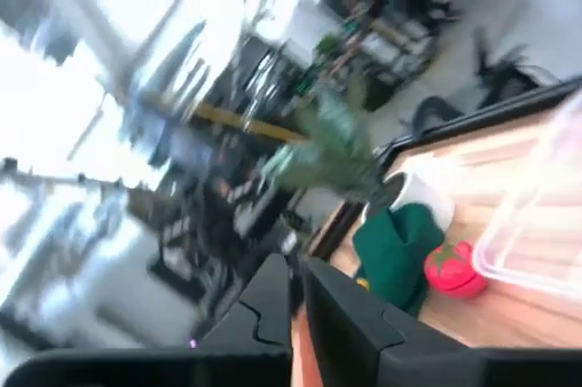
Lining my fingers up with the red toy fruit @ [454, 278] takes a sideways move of 6.8 in right.
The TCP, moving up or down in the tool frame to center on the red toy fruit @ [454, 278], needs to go 4.9 in down.
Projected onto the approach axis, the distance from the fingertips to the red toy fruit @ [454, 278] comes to 8.1 in.
